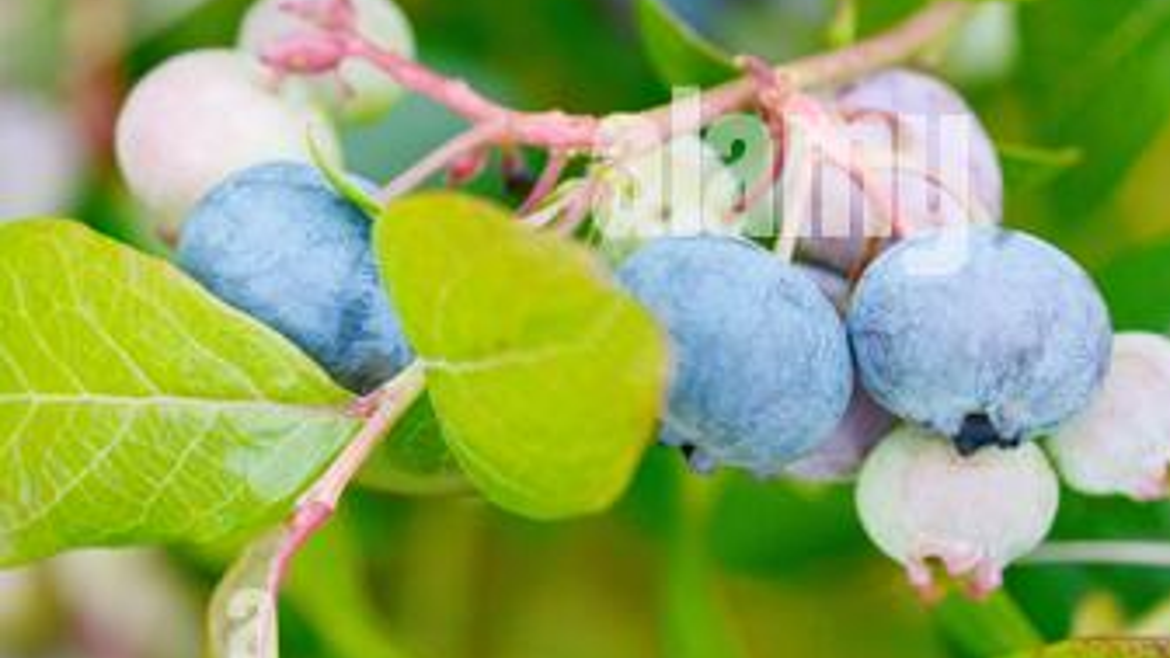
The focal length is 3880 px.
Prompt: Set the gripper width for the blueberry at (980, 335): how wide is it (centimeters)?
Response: 1.5 centimeters

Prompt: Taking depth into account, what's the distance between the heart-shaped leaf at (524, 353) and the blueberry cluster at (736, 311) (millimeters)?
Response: 12 millimeters

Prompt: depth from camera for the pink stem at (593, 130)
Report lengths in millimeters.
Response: 224 millimeters

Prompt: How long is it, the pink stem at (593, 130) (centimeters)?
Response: 4.2 centimeters

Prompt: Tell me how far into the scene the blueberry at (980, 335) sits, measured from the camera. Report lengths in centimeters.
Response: 21.6 centimeters

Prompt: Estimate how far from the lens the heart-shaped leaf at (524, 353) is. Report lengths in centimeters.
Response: 20.9 centimeters

